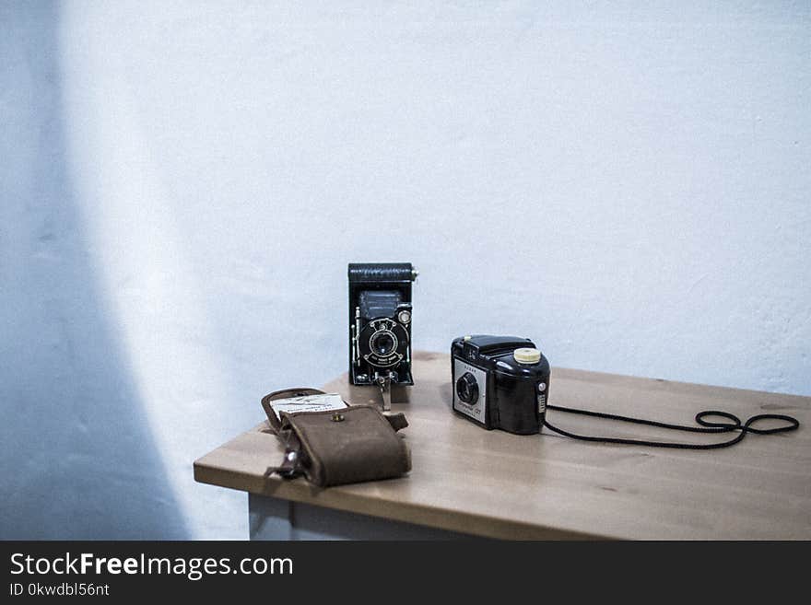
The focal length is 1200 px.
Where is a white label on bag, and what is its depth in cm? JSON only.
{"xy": [308, 403], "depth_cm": 114.4}
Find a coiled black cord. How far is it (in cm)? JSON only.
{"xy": [680, 427], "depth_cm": 114.2}
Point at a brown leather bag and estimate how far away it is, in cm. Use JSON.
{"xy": [339, 442], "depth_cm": 103.0}
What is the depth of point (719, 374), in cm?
132.7
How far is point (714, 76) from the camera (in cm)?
127.4
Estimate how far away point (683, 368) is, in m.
1.342
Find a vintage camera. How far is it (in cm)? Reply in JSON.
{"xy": [380, 323], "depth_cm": 118.2}
